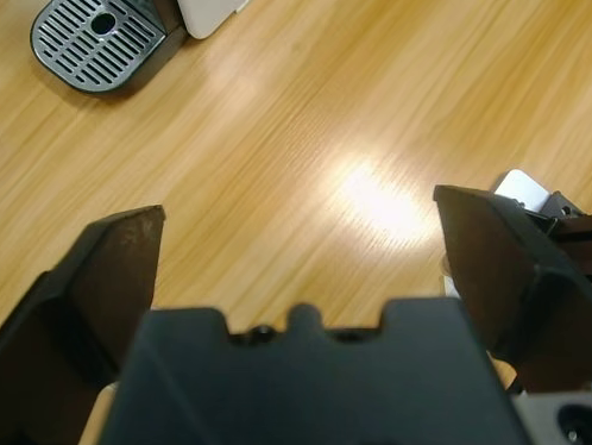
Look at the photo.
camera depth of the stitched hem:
not found
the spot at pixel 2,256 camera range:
26.9 cm
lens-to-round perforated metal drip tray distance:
26.9 cm
